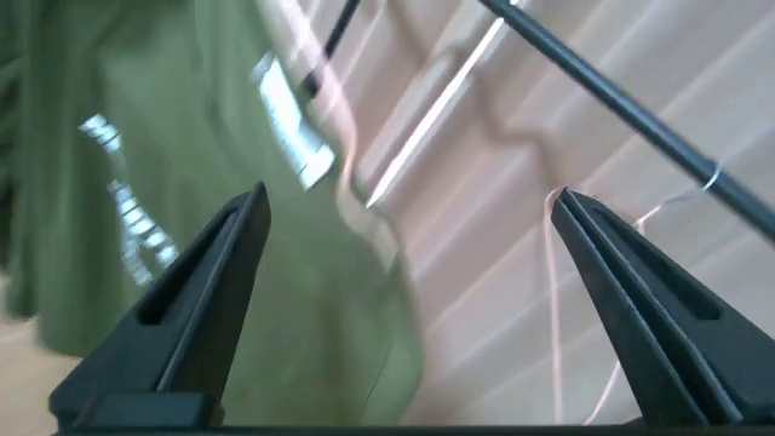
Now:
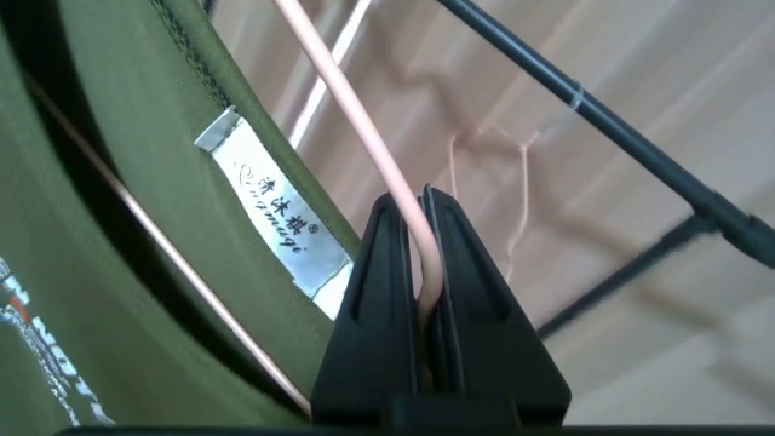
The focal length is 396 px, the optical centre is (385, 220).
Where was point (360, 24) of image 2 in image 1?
[464, 81]
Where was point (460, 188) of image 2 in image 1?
[551, 249]
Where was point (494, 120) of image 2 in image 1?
[597, 184]
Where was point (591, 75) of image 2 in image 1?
[719, 151]
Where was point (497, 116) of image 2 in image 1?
[601, 181]
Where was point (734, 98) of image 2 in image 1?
out of view
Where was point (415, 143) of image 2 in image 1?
[508, 198]
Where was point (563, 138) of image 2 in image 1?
[675, 211]
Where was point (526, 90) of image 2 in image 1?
[637, 157]
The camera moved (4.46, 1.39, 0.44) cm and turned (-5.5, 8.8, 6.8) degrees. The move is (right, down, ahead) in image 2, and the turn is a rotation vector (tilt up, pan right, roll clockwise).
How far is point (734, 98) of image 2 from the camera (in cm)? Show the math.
In image 1: out of view, so can't triangulate
Estimated depth ≈ 51.1 cm
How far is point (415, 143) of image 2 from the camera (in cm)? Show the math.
In image 1: (508, 198)
Lens distortion: small
Corrected for the turn = (508, 198) rotated by (5.5, -8.8, -6.8) degrees = (439, 150)
Disparity in x = 439 − 415 = 24 px
Pixels from centre = 439 − 385 = 54 px
Depth = (focal length × move right − pixels from centre × move ahead) / disparity = (396 × 4.46 − 54 × 0.44) / 24 = (1766.16 − 23.76) / 24 = 1742.4 / 24 = 72.6 cm
